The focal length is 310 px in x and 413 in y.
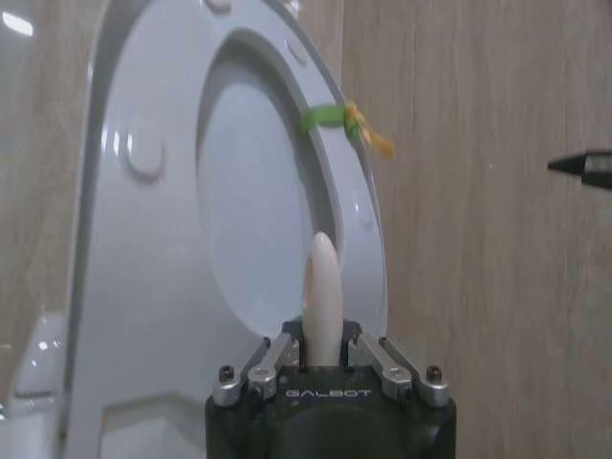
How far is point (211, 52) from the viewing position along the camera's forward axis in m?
0.347

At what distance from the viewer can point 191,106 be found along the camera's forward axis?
0.983ft

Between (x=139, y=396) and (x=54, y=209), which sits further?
(x=54, y=209)

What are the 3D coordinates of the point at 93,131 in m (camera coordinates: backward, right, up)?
(-0.228, -0.160, 0.056)

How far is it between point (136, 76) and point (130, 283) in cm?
13.8

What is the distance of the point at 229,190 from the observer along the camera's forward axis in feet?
1.228

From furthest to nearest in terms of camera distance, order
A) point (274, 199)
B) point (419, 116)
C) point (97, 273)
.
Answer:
point (419, 116), point (274, 199), point (97, 273)

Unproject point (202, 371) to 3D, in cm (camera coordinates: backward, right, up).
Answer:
(-24.9, -8.6, -8.4)

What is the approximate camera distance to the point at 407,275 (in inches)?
29.49

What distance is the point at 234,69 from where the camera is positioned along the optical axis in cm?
41.5

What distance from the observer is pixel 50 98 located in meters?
0.482

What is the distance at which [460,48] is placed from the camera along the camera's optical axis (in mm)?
715

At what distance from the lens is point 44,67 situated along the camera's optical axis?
0.481 m

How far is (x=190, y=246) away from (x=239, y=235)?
11.4 centimetres

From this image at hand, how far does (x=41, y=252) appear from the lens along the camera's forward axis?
0.457 m

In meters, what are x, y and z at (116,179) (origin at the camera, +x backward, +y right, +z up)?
(-0.226, -0.141, 0.029)

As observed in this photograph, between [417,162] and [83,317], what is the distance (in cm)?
72.1

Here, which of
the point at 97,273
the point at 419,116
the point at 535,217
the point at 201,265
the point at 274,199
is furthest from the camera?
the point at 419,116

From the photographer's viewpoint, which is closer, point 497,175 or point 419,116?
point 497,175

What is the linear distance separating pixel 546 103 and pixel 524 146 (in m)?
0.066

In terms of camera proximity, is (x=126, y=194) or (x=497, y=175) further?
(x=497, y=175)

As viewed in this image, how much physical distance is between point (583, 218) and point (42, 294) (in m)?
0.867

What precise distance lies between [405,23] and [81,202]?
856mm
